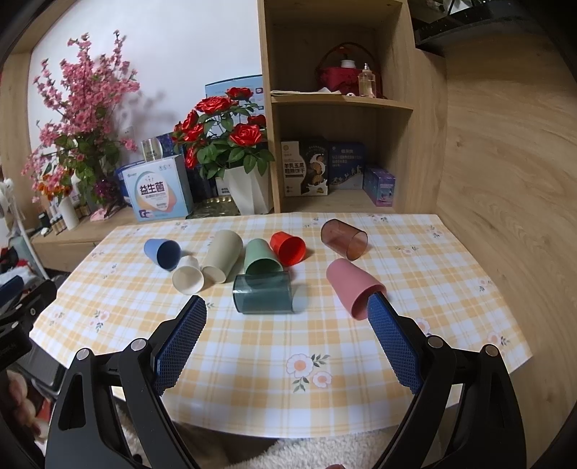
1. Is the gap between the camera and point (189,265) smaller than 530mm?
yes
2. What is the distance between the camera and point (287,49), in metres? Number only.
0.652
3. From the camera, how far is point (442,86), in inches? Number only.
16.5
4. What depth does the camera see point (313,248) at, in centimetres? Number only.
53.1
